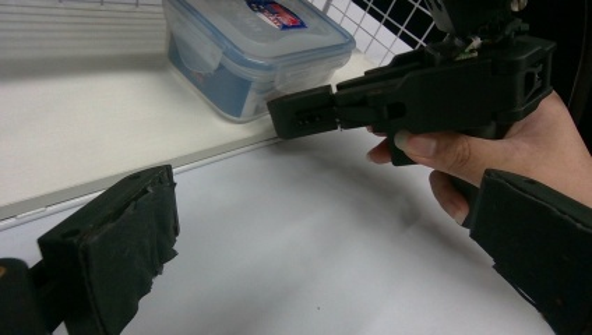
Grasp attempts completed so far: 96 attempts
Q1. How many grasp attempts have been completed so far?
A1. 96 attempts

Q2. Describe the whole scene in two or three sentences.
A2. A clear and blue plastic container with a lid sits on a white surface, with white wire grid behind it. A person's hand holds a black gripper-like device close to the container. Two dark gripper jaws show at the left and right edges of the view.

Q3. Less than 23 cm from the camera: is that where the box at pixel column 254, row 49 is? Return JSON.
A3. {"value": true}

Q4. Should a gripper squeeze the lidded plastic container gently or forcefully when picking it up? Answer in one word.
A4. Gently

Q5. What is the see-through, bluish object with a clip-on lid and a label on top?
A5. It is a plastic food storage container.

